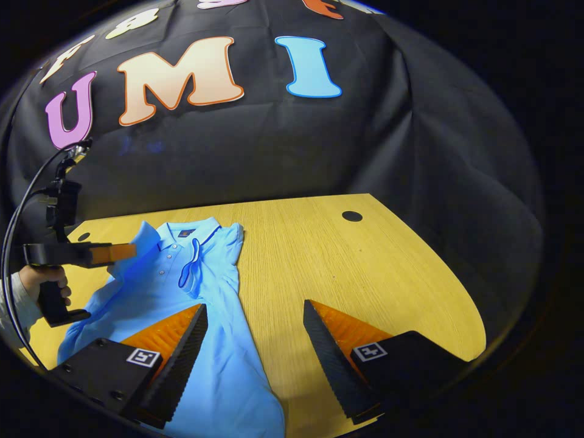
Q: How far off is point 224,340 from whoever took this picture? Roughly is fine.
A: 20 centimeters
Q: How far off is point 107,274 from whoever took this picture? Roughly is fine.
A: 26 centimeters
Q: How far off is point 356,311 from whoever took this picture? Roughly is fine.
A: 26 centimeters
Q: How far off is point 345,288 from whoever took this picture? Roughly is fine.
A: 30 centimeters
